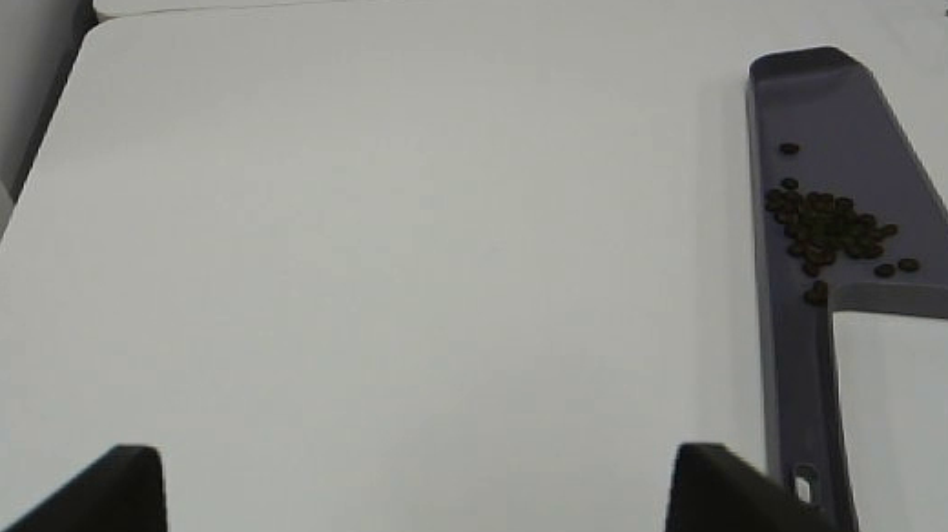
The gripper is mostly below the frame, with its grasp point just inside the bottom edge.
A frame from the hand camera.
the coffee bean at (830, 230) horizontal offset from tool tip (centimetres; count right as positive): 23.2
fingertip plane to the coffee bean at (830, 230) (centimetres): 36.6
